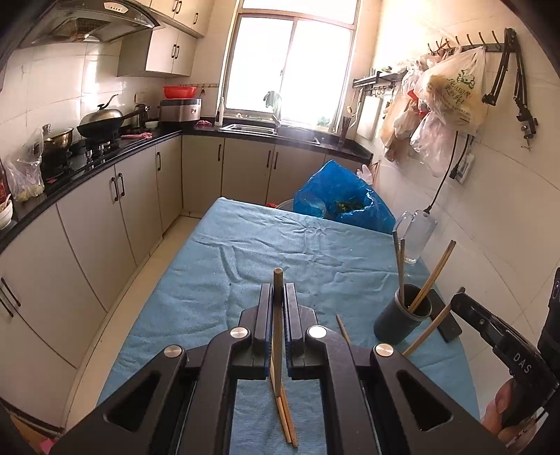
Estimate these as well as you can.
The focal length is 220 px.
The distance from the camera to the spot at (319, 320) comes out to 37.6cm.
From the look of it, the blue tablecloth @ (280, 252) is 52.0cm from the camera.
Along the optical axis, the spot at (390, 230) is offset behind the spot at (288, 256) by 32.1cm.
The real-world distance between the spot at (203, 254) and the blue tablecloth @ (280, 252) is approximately 18.1cm.
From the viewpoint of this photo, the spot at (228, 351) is 6.8cm away.
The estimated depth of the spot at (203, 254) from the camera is 46.2cm.
